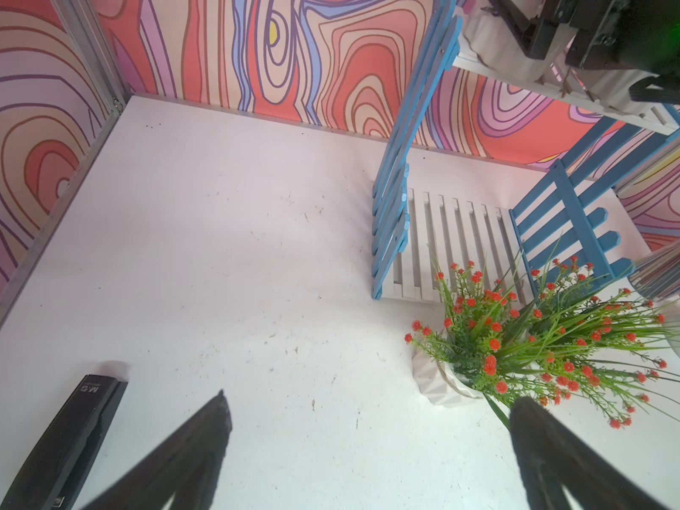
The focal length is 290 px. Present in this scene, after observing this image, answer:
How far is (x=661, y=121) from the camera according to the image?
0.276 meters

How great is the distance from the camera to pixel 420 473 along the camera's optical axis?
0.327 metres

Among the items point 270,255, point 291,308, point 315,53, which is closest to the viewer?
point 291,308

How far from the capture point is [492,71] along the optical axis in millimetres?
256

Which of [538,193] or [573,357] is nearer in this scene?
[573,357]

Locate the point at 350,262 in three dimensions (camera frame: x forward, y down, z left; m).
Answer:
(0.447, 0.010, -0.018)

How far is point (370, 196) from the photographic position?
520mm

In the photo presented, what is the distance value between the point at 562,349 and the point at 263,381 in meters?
0.326

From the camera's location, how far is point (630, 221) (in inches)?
24.70

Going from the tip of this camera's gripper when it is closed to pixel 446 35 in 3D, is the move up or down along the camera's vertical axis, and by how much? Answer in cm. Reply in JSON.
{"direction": "up", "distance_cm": 24.0}

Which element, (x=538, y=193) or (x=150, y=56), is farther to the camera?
(x=150, y=56)

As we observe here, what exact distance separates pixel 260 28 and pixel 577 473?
0.607 metres

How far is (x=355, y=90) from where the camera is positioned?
55.7 centimetres

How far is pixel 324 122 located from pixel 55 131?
1.375 feet

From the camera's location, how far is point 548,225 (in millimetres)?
457

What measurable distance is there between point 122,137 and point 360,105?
413 millimetres

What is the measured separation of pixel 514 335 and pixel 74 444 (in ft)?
1.366

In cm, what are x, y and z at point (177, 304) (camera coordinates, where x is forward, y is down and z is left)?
(37.6, 5.7, 19.9)

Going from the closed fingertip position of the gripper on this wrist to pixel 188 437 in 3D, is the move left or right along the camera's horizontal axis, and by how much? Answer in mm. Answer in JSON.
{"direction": "left", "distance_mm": 49}

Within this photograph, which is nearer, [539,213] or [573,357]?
[573,357]

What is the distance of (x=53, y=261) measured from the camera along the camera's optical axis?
0.377 metres

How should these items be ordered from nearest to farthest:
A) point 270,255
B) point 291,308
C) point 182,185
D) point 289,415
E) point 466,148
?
1. point 289,415
2. point 291,308
3. point 270,255
4. point 182,185
5. point 466,148

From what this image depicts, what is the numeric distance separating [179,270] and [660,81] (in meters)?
0.507

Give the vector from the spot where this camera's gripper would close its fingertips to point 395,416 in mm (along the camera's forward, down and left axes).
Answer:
(257, 139, -61)

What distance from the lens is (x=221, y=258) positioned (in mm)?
414

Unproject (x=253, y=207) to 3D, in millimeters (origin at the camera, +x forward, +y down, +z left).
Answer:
(464, -71, 133)

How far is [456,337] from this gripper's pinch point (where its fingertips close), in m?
0.222
